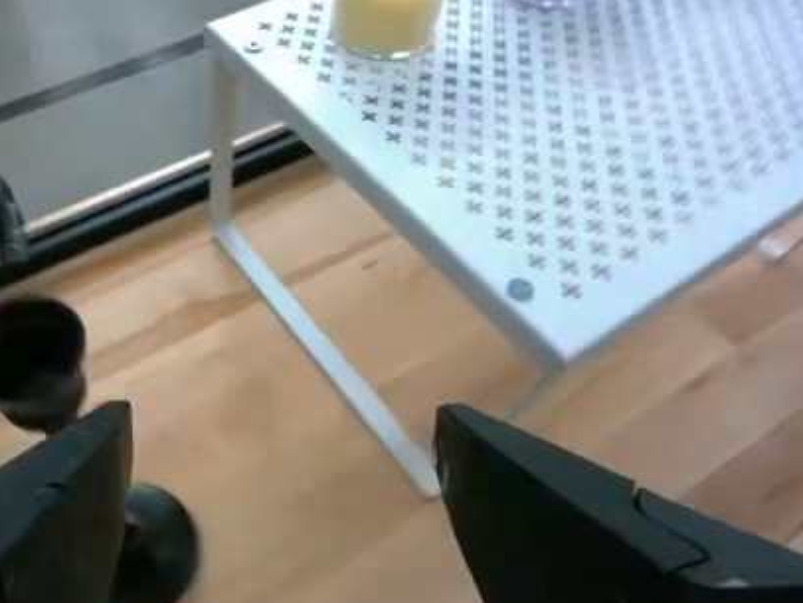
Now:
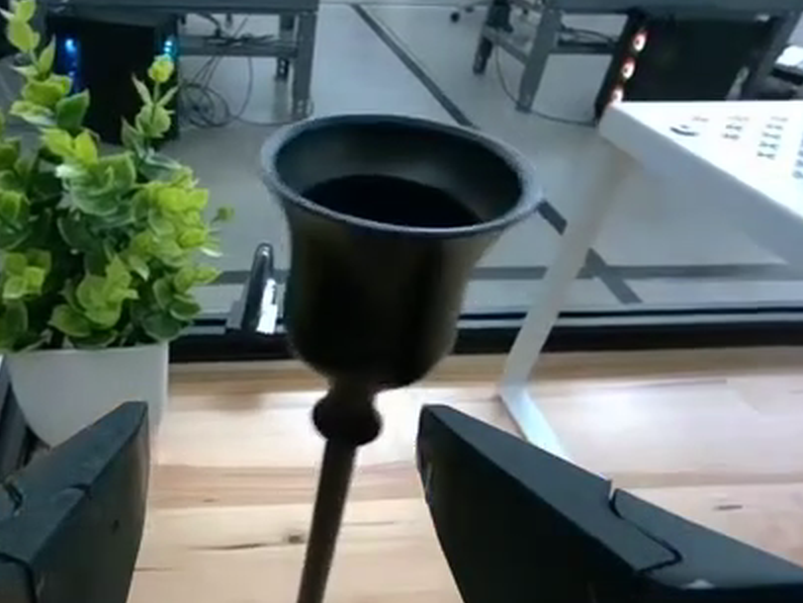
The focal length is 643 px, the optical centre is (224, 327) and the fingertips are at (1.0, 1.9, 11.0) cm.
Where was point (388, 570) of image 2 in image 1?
[169, 403]
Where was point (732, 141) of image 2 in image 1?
[285, 48]
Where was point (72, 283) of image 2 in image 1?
out of view
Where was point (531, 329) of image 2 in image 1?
[218, 176]
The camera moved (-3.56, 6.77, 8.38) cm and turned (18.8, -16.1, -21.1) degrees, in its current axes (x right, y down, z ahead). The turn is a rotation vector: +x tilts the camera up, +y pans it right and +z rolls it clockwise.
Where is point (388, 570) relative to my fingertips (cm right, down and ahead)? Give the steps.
Same point in image 1: (169, 403)
Lens distortion: small
With the camera's turn undone = (169, 403) rotated by (-18.8, 16.1, 21.1) degrees = (284, 639)
Parallax in x = 284 - 388 = -104 px
Pixels from centre = 284 - 224 = 60 px
Depth = (focal length * move right - pixels from centre * move ahead) / parallax = (643 * (-3.56) - 60 * 8.38) / (-104) = (-2289.08 - 502.8) / (-104) = -2791.88 / (-104) = 26.8 cm
Right of the camera = (x - centre x) * depth / focal length = (388 - 224) * 26.8 / 643 = 6.8 cm
Down from the camera = (y - centre y) * depth / focal length = (570 - 327) * 26.8 / 643 = 10.1 cm
From the fingertips = (right, down, depth) - fingertips = (6.8, 10.1, 26.8) - (1.0, 1.9, 11.0) = (5.8, 8.2, 15.8) cm
Between the fingers? no
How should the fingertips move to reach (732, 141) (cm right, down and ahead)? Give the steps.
Same point in image 1: (285, 48)
Lens distortion: small
With the camera's turn undone = (285, 48) rotated by (-18.8, 16.1, 21.1) degrees = (524, 332)
Parallax in x = 524 - 732 = -208 px
Pixels from centre = 524 - 224 = 300 px
Depth = (focal length * move right - pixels from centre * move ahead) / parallax = (643 * (-3.56) - 300 * 8.38) / (-208) = (-2289.08 - 2514) / (-208) = -4803.08 / (-208) = 23.1 cm
Right of the camera: about 18.5 cm
Down from the camera: about -6.8 cm
From the fingertips = (right, down, depth) - fingertips = (18.5, -6.8, 23.1) - (1.0, 1.9, 11.0) = (17.5, -8.7, 12.1) cm
Between the fingers? no
